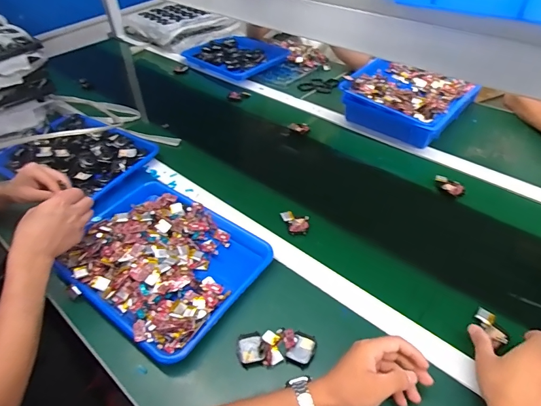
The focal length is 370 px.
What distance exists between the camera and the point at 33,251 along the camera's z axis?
50.9 centimetres

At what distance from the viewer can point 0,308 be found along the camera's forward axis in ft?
1.59

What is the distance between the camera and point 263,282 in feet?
1.92

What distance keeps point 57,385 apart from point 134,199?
1.266 feet

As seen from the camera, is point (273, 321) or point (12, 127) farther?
point (12, 127)

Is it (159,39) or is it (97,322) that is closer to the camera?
(97,322)

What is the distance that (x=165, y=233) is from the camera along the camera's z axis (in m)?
0.64

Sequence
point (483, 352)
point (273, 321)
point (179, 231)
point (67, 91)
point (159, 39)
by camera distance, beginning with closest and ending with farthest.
point (483, 352), point (273, 321), point (179, 231), point (67, 91), point (159, 39)

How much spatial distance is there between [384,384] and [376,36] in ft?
1.24

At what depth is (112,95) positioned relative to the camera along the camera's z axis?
4.359ft

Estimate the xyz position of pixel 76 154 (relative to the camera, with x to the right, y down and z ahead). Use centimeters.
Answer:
(-44.4, -11.2, 83.1)

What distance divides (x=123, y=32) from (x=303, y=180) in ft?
2.94

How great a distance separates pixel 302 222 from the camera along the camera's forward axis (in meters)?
0.68

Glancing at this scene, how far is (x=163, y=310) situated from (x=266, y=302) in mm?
156

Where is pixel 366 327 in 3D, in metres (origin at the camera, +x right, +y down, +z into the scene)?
(0.146, 0.190, 0.558)

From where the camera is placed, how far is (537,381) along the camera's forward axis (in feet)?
1.34

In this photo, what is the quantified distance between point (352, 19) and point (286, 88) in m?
0.68

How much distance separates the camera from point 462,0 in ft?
0.91

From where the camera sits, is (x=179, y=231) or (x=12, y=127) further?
(x=12, y=127)

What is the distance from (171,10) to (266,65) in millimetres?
507

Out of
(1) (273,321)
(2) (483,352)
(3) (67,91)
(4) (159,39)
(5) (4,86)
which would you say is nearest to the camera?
(2) (483,352)

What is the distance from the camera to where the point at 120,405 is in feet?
2.67

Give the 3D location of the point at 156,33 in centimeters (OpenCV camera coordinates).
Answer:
(-40.3, -59.5, 128.1)
